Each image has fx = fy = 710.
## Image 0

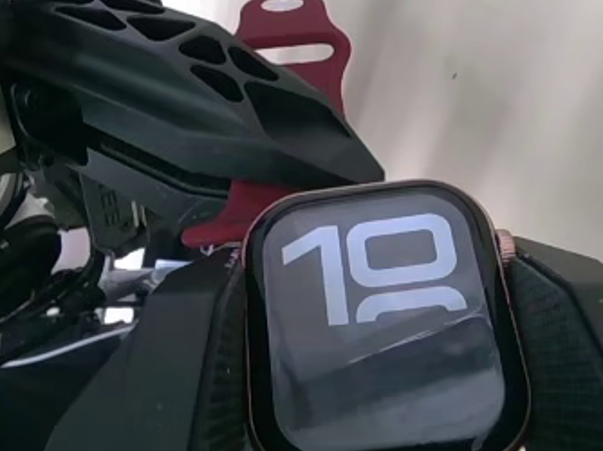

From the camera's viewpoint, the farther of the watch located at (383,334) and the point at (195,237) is the point at (195,237).
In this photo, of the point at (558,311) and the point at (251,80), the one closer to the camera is the point at (558,311).
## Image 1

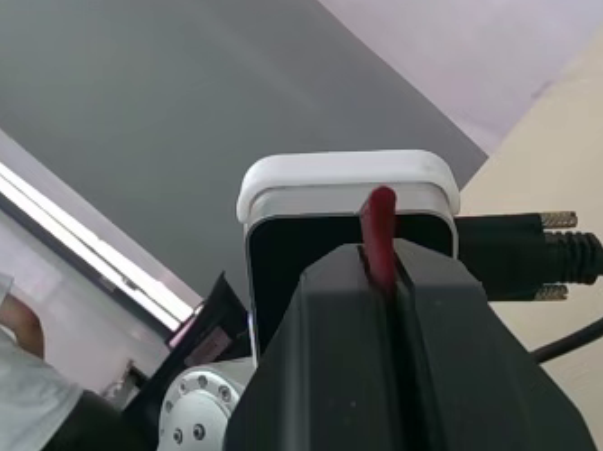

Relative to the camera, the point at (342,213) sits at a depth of 15.3 centimeters.
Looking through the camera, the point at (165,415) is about 28.4 centimeters away.
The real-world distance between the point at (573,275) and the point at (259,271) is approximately 7.2 centimeters.
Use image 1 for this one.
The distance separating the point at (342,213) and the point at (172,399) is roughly 15.4 centimeters.
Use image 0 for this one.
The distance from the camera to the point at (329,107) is 11.1 centimeters.
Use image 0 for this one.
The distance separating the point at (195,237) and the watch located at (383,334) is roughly 3.8 centimeters.
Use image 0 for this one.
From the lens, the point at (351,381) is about 8.7 centimeters away.
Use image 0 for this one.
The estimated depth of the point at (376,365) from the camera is 8.7 centimeters.
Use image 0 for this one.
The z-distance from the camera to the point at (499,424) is 8.4 centimeters.
